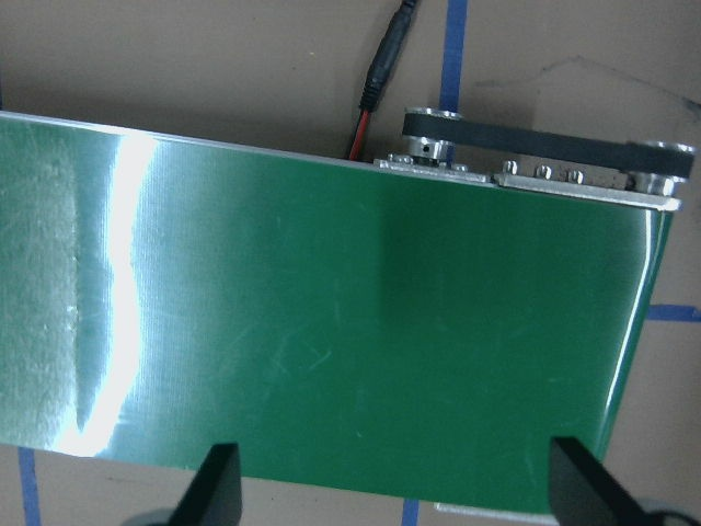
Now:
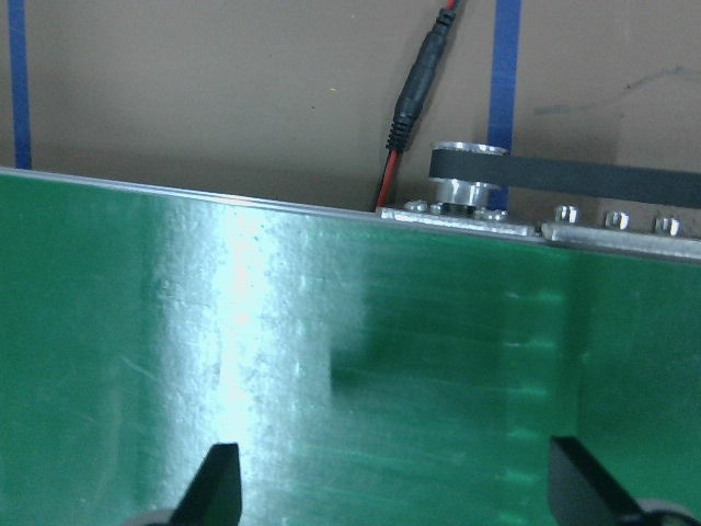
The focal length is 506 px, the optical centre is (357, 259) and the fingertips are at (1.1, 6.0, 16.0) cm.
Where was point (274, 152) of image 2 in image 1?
[258, 105]
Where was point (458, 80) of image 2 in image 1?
[417, 54]
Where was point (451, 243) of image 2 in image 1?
[433, 187]
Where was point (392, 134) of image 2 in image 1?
[364, 96]
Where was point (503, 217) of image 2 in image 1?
[466, 168]
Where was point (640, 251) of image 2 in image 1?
[560, 194]
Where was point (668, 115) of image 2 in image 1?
[570, 92]
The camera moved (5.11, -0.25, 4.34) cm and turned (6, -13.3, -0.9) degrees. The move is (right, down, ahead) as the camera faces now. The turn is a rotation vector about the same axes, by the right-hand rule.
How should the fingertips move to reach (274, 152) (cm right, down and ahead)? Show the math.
Same point in image 1: (258, 105)
Lens distortion: small
Corrected for the turn = (258, 105) rotated by (-6, 13.3, 0.9) degrees = (380, 163)
Parallax in x = 380 − 274 = 106 px
Pixels from centre = 380 − 357 = 23 px
Depth = (focal length × move right − pixels from centre × move ahead) ÷ parallax = (506 × 5.11 − 23 × 4.34) ÷ 106 = (2585.66 − 99.82) ÷ 106 = 2485.84 ÷ 106 = 23.5 cm
Right of the camera = (x − centre x) × depth ÷ focal length = (274 − 357) × 23.5 ÷ 506 = -3.9 cm
Down from the camera = (y − centre y) × depth ÷ focal length = (152 − 259) × 23.5 ÷ 506 = -5.0 cm
Offset = (right, down, depth) − fingertips = (-3.9, -5.0, 23.5) − (1.1, 6.0, 16.0) = (-5.0, -11.0, 7.5) cm
Between the fingers? no
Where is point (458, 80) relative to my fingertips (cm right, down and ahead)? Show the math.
Same point in image 1: (417, 54)
Lens distortion: small
Corrected for the turn = (417, 54) rotated by (-6, 13.3, 0.9) degrees = (540, 106)
Parallax in x = 540 − 458 = 82 px
Pixels from centre = 540 − 357 = 183 px
Depth = (focal length × move right − pixels from centre × move ahead) ÷ parallax = (506 × 5.11 − 183 × 4.34) ÷ 82 = (2585.66 − 794.22) ÷ 82 = 1791.44 ÷ 82 = 21.8 cm
Right of the camera = (x − centre x) × depth ÷ focal length = (458 − 357) × 21.8 ÷ 506 = 4.4 cm
Down from the camera = (y − centre y) × depth ÷ focal length = (80 − 259) × 21.8 ÷ 506 = -7.7 cm
Offset = (right, down, depth) − fingertips = (4.4, -7.7, 21.8) − (1.1, 6.0, 16.0) = (3.3, -13.7, 5.8) cm
Between the fingers? no
